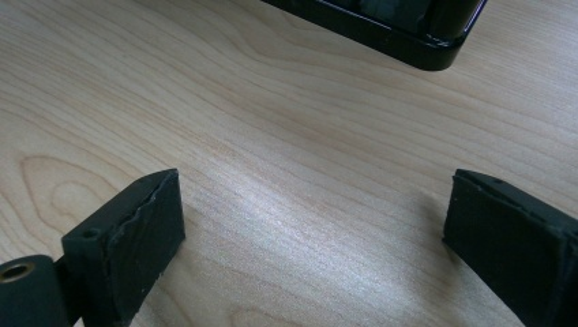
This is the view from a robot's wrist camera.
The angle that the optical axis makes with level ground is 62°.
